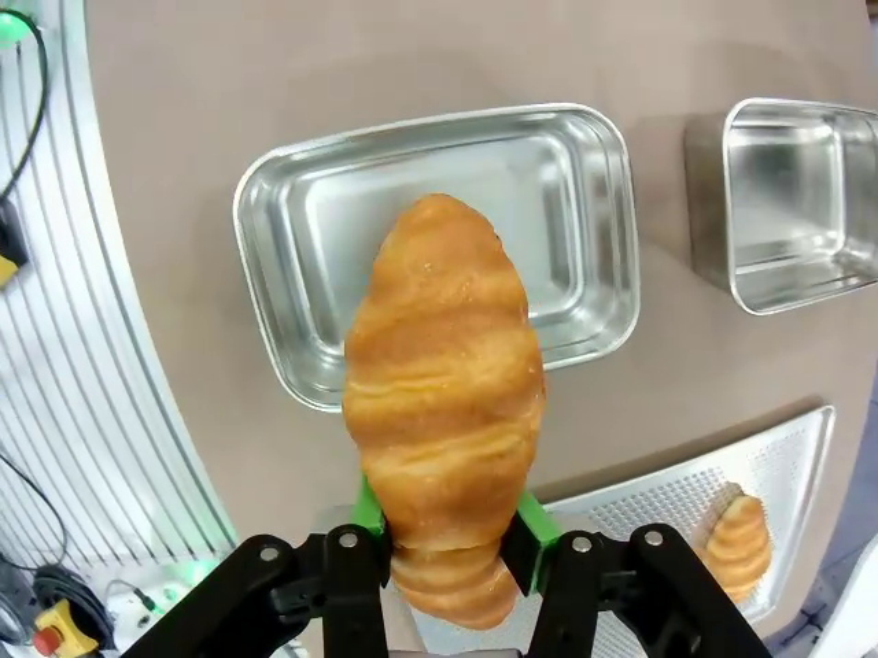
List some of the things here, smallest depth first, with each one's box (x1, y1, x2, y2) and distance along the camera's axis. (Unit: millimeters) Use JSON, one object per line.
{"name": "shallow silver metal tray", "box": [233, 104, 639, 411], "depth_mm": 267}
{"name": "deep silver metal container", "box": [685, 99, 878, 315], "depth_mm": 288}
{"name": "perforated silver metal tray", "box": [413, 406, 835, 658], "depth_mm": 372}

